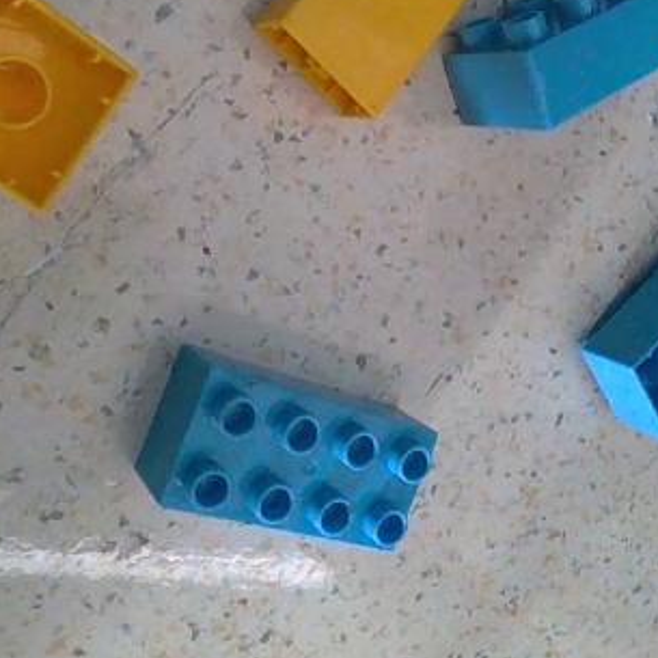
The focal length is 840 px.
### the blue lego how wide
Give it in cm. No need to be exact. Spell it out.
three centimetres

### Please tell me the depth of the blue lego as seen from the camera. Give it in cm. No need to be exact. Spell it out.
nineteen centimetres

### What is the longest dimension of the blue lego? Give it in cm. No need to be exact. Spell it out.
seven centimetres

